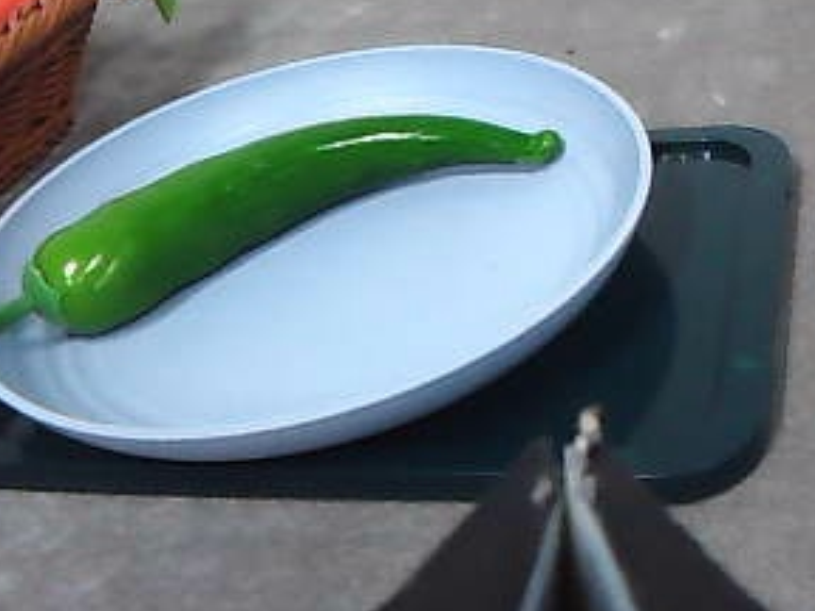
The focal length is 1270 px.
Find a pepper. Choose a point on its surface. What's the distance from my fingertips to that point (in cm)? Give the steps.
Where the fingertips would meet: pixel (576, 534), depth: about 12.3 cm
Pepper: pixel (176, 230), depth: about 37.0 cm
Forward = object depth - fingertip depth = 37.0 - 12.3 = 24.7 cm
Right of the fingertips: about -11.4 cm
Down from the fingertips: about -2.9 cm
Total distance = sqrt(forward^2 + right^2 + down^2) = sqrt(24.7^2 + (-11.4)^2 + (-2.9)^2) = 27.4 cm
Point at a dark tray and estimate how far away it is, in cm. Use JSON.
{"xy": [672, 352], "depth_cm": 32.9}
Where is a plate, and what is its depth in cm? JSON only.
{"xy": [414, 289], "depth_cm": 36.5}
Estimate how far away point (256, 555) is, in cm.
29.7
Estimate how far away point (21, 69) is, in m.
0.443
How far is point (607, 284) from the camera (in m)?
0.359
